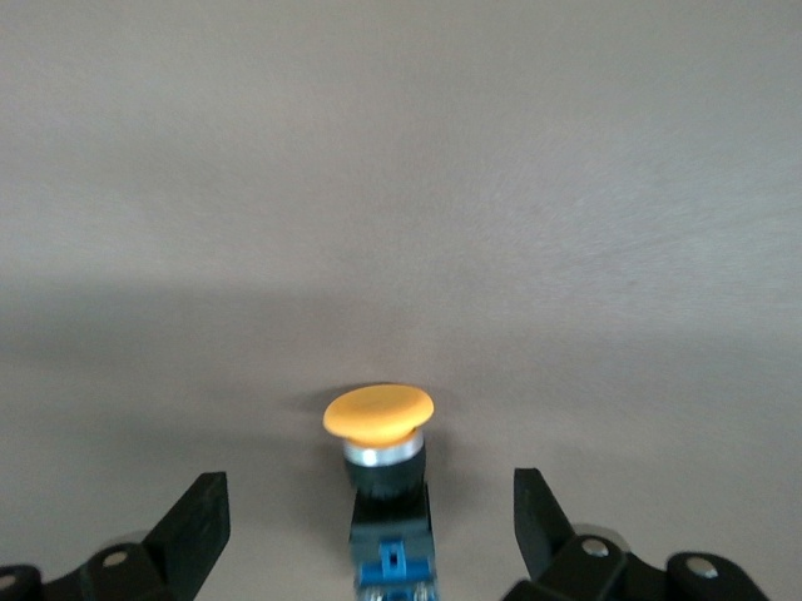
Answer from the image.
up/down move to align with the button at <381, 470> (tool frame): 0.1 inches up
